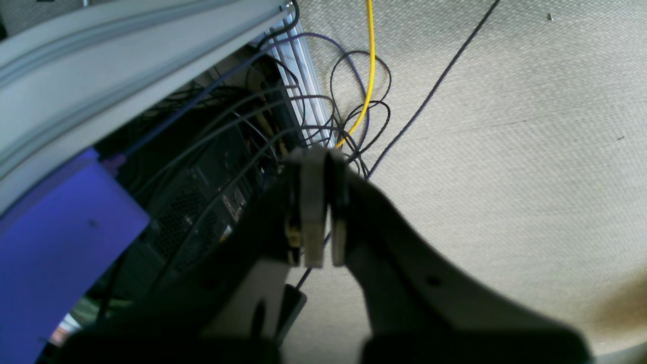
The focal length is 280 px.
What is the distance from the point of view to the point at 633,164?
0.558 meters

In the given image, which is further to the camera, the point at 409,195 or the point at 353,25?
the point at 409,195

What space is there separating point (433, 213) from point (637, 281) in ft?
2.180

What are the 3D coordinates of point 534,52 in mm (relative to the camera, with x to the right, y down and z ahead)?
(360, -220, 464)

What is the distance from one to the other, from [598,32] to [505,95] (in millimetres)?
150

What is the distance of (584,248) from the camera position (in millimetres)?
718

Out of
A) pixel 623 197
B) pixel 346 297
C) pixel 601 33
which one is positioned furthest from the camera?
pixel 346 297

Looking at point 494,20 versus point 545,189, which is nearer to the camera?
point 494,20

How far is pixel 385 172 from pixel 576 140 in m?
0.376

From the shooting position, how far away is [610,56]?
0.452 m

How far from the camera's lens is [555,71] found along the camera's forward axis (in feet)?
1.561

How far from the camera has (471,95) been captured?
1.692ft

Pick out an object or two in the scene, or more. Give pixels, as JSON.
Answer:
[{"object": "computer case", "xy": [201, 213]}, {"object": "aluminium frame rail", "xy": [126, 66]}]

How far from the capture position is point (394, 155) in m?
0.613

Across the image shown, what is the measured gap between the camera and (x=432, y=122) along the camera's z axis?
555mm

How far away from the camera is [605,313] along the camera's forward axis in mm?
882

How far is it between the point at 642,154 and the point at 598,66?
0.238 meters

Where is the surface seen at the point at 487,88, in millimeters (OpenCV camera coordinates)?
(303, -173, 505)
